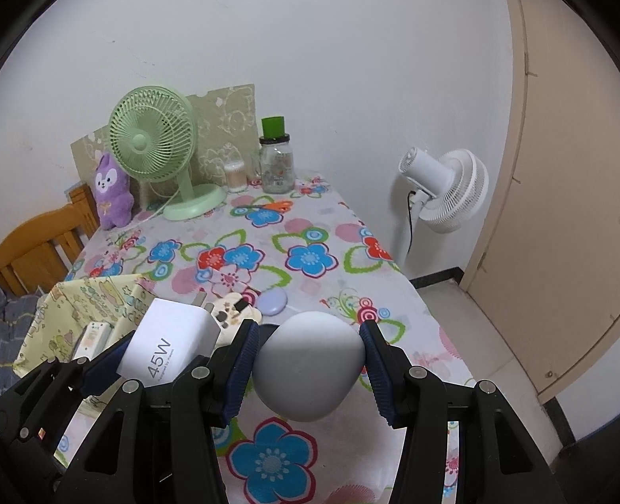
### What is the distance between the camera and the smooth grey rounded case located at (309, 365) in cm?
9.7 centimeters.

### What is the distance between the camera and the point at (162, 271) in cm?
37.1 centimeters.

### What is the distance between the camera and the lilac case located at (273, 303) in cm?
30.2 centimeters.

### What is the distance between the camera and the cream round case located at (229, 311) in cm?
29.3 centimeters.

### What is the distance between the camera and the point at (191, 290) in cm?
33.5 centimeters.

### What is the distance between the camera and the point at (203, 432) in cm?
4.8 centimeters.

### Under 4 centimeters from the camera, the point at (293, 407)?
No.

